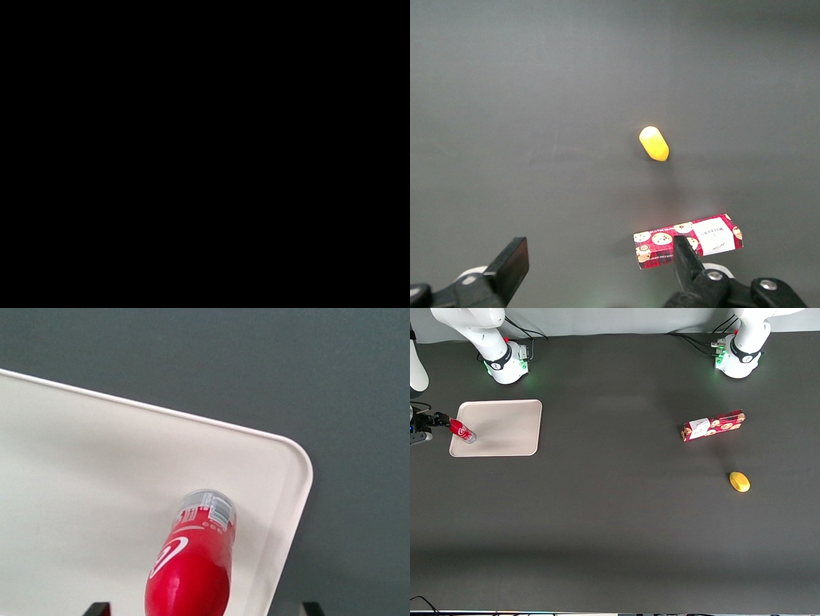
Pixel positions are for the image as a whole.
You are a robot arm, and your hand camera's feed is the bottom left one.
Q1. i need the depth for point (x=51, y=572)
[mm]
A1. About 342 millimetres

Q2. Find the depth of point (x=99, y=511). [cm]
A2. About 32.0 centimetres

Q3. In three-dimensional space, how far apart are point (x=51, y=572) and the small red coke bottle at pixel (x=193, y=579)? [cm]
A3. About 22.1 centimetres

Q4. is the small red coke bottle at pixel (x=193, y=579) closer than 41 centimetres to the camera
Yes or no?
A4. Yes

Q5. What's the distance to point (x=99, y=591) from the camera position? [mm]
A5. About 344 millimetres

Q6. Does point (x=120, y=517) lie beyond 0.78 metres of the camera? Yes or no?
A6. No

